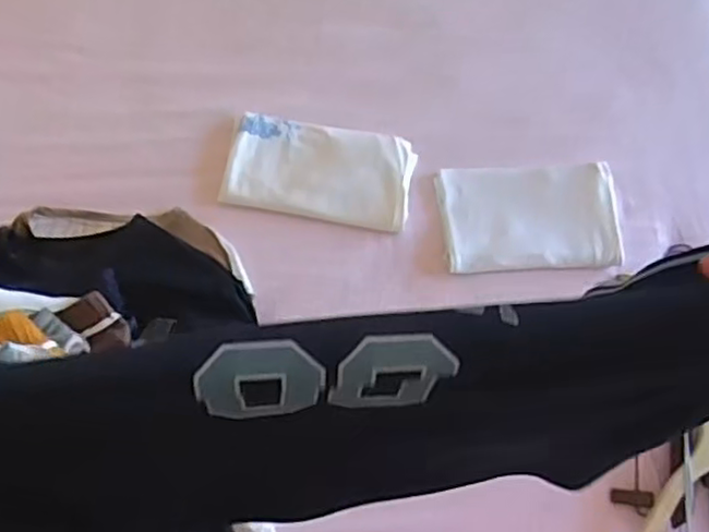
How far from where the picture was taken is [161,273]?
94.9 cm

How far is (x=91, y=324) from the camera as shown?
82.9 centimetres

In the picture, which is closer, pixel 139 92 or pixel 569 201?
pixel 569 201

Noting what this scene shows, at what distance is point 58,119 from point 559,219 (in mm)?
731

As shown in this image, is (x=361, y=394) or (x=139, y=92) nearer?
(x=361, y=394)

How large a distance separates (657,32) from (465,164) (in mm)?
397

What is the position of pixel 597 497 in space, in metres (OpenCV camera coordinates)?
(0.286, 0.273, 0.868)

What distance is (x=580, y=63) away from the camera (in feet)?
3.65

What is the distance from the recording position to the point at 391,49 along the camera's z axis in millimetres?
1148

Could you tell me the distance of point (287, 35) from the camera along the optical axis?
114.9 centimetres

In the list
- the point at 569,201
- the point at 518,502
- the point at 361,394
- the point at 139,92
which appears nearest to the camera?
the point at 361,394

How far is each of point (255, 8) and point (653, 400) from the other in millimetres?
924

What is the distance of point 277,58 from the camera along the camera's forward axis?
113.2cm

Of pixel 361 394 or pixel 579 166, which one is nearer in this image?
pixel 361 394

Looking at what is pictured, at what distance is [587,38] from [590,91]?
0.334 feet

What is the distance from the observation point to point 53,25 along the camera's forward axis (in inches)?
44.80

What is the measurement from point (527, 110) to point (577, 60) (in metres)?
0.13

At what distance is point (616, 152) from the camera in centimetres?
104.7

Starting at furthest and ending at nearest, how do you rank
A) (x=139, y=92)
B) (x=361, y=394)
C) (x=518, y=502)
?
(x=139, y=92) > (x=518, y=502) > (x=361, y=394)

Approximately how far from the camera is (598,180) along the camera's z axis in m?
1.02

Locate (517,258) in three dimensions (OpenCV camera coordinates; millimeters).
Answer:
(215, -9, 971)

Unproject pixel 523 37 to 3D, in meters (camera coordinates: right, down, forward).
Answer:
(0.260, -0.353, 1.137)

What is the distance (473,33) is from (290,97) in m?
0.30
